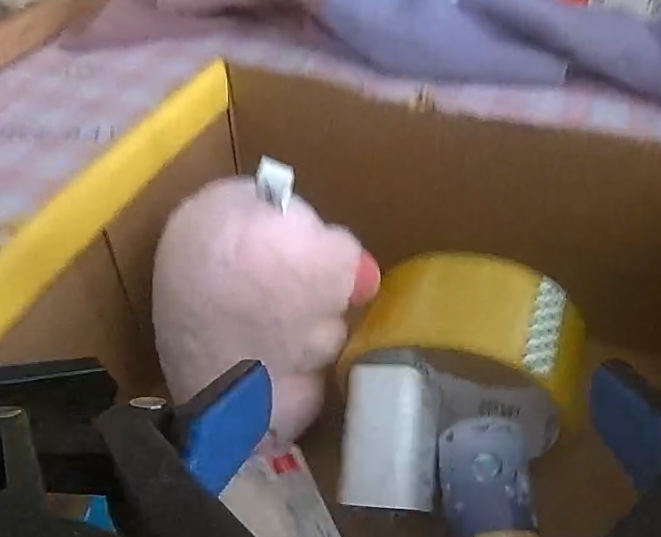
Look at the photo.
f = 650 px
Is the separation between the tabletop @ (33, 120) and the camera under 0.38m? No.
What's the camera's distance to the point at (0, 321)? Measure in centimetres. Roughly 20.5cm from the viewpoint.
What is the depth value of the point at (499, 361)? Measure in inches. It's roughly 8.3in from the lens.
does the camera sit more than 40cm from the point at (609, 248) No.
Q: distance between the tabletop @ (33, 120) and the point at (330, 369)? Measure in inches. Roughly 15.3in.
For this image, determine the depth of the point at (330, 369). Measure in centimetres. 26.0cm, roughly.
